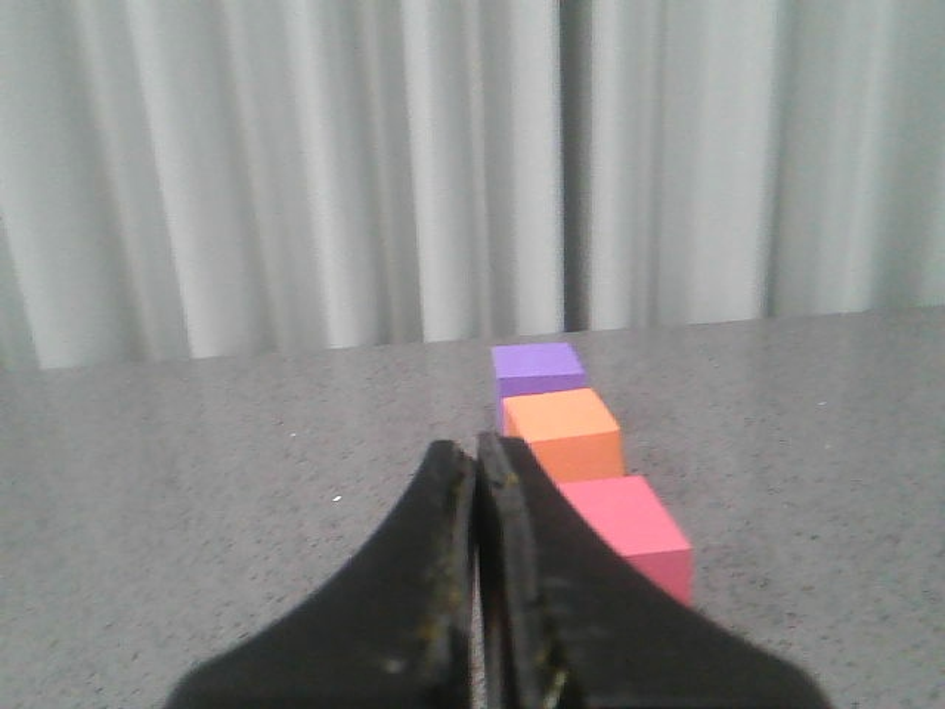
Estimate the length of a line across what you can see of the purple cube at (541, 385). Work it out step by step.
True size ≈ 6.2 cm
Edges: (497, 389), (585, 383)
Size in the image = sqrt((585 - 497)^2 + (389 - 383)^2) = 88 px
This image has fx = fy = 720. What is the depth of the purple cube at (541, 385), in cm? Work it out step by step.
Depth = focal length * true size / size in the image = 720 * 6.2 / 88 = 50.7 cm
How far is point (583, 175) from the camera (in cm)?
72.2
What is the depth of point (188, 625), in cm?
37.4
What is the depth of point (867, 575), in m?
0.384
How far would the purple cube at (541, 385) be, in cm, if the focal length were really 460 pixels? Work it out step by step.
Depth = focal length * true size / size in the image = 460 * 6.2 / 88 = 32.4 cm
